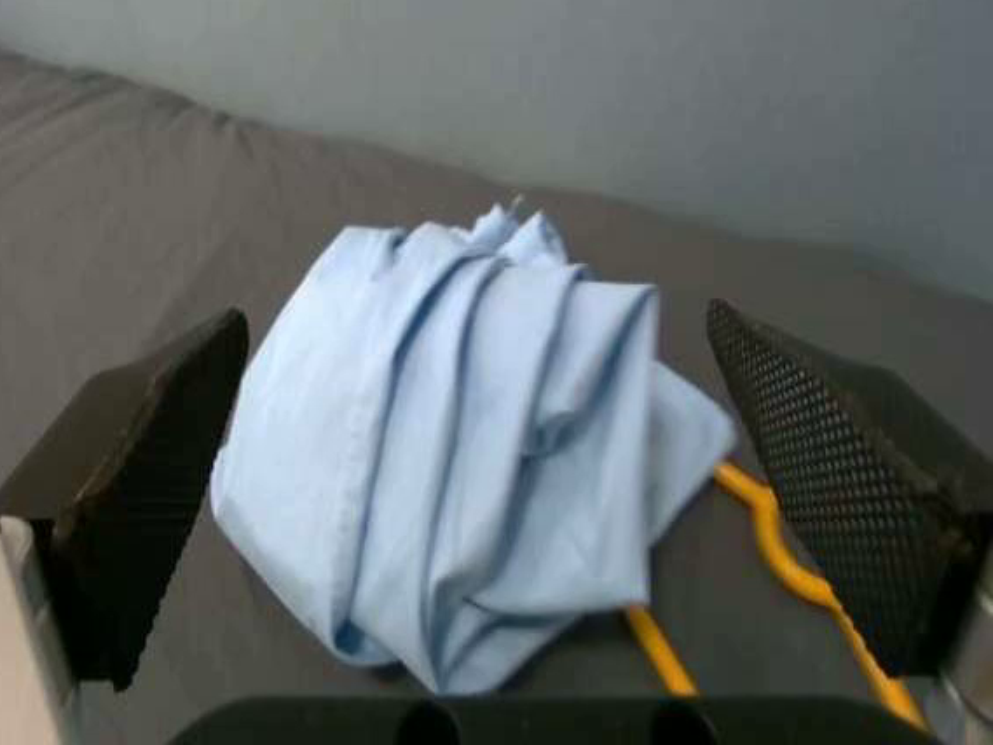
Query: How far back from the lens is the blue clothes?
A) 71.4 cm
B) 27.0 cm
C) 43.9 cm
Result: B)
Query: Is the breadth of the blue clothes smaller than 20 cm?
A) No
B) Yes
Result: A)
